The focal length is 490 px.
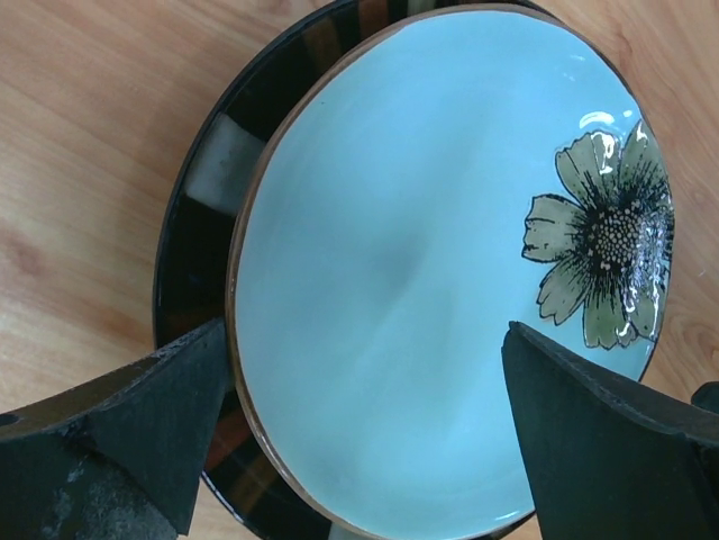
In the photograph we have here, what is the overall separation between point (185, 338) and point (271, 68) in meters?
0.081

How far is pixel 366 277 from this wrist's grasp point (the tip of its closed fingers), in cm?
2.7

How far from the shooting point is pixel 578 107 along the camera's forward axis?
186 mm

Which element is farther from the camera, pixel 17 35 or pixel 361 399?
pixel 361 399

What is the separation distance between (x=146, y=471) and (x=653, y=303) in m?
0.217

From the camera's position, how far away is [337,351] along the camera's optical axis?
0.168 metres

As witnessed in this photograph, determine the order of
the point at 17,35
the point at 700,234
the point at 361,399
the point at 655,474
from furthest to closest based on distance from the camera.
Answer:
the point at 700,234
the point at 361,399
the point at 17,35
the point at 655,474

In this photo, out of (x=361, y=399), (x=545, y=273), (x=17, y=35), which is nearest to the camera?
(x=17, y=35)

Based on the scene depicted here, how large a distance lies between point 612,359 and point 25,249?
23.0 cm

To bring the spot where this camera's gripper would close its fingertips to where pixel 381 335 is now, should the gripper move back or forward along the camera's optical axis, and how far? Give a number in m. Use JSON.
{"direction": "forward", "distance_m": 0.028}

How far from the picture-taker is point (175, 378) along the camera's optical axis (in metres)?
0.108

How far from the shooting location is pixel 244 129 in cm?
14.5

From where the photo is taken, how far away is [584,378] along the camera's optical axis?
0.097 m

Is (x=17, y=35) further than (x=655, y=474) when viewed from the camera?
Yes

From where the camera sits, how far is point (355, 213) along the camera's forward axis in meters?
0.162

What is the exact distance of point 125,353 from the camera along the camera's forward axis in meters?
0.161

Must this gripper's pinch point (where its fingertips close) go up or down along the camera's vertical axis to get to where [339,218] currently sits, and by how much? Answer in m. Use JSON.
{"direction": "up", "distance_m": 0.036}

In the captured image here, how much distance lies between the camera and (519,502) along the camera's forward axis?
0.653 feet

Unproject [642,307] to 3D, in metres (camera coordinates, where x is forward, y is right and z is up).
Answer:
(0.216, 0.128, -0.017)

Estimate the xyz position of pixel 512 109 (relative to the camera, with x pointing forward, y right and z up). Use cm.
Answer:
(17.7, 5.6, 5.9)

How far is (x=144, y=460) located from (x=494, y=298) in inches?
5.63

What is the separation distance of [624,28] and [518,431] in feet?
0.698

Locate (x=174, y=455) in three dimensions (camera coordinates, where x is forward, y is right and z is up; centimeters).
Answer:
(10.7, -4.1, -4.1)

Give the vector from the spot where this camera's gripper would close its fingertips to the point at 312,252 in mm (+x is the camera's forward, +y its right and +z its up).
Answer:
(7, -17, 24)

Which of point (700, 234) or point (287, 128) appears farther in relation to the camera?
point (700, 234)

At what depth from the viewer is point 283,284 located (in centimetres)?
15.1
